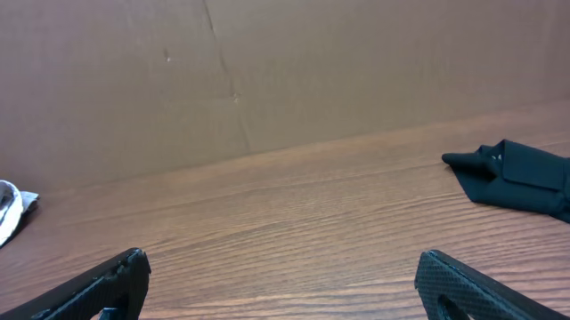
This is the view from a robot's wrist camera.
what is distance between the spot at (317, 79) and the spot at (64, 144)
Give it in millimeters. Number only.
572

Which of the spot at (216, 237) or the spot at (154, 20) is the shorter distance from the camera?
spot at (216, 237)

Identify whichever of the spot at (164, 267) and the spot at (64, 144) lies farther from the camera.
spot at (64, 144)

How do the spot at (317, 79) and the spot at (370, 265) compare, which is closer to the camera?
spot at (370, 265)

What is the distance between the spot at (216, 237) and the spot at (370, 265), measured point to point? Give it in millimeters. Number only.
214

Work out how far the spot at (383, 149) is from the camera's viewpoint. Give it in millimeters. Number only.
539

